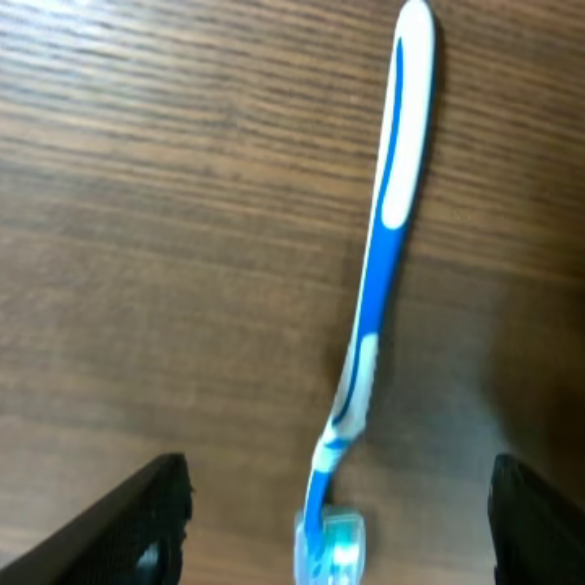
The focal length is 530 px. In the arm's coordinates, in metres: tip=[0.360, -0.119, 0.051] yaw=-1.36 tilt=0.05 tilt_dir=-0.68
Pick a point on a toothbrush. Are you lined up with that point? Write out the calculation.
Toothbrush: at (329, 528)
Spot straight below the gripper: (332, 319)
Gap right in the picture ≈ -0.001 m
Gap up in the picture ≈ -0.080 m
Picture right, in the arm's axes = (cos(yaw), sin(yaw)) = (cos(-1.36), sin(-1.36)) = (0.209, -0.978)
Picture up, in the arm's axes = (-sin(yaw), cos(yaw)) = (0.978, 0.209)
Move = gap right * picture right + gap up * picture up = -0.001 * (0.209, -0.978) + (-0.080) * (0.978, 0.209) = (-0.078, -0.016) m
New position = tip + move = (0.360, -0.119) + (-0.078, -0.016) = (0.282, -0.135) m
Distance to move = sqrt((-0.078)^2 + (-0.016)^2) = 0.080 m
Lined up (within 0.02 m)? 0.080 >= 0.02, so no
